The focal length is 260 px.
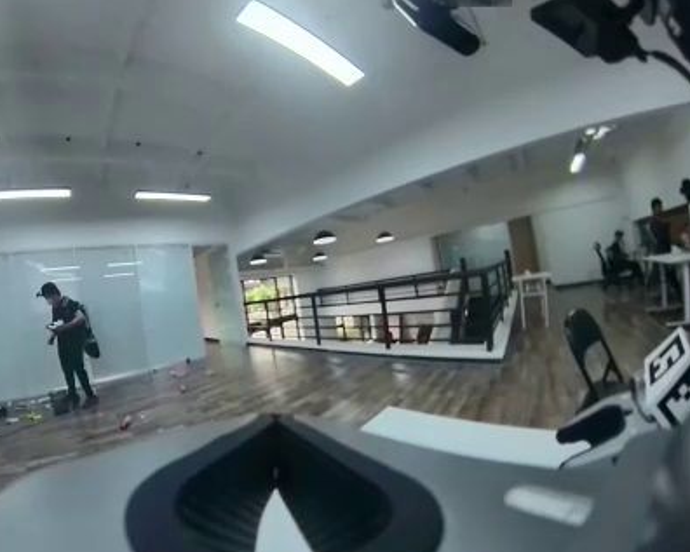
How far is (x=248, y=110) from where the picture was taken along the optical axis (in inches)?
116.88

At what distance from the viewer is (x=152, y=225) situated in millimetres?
3605

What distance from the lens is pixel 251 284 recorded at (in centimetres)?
507.7

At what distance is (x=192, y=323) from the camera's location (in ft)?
13.17

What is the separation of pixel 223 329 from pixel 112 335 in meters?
2.32

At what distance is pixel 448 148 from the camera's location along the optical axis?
8.854 feet

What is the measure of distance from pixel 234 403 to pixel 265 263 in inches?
129.33

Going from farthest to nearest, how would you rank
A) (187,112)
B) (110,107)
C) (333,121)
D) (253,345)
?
1. (253,345)
2. (333,121)
3. (187,112)
4. (110,107)

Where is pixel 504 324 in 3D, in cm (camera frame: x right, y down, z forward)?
(235.9, 66.8, 380.6)

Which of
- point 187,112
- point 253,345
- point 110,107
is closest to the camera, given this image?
point 110,107

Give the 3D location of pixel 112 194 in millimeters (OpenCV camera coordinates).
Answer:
(-3585, -1427, 3083)

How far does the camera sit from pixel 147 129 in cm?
255.3

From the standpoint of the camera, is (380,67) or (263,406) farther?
(380,67)

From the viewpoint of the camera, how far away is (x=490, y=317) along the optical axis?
2884 mm

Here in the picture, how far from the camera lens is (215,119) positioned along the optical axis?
2898 millimetres

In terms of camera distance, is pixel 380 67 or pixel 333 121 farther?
pixel 333 121

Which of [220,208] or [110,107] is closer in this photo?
[110,107]

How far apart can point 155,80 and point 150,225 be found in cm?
245.2

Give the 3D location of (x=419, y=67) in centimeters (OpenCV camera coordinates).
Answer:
(96.0, -233.8, 269.1)

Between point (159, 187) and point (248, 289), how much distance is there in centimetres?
260.1

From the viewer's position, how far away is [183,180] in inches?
152.95

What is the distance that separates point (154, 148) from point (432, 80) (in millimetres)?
3658

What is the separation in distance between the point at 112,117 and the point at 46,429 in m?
3.54
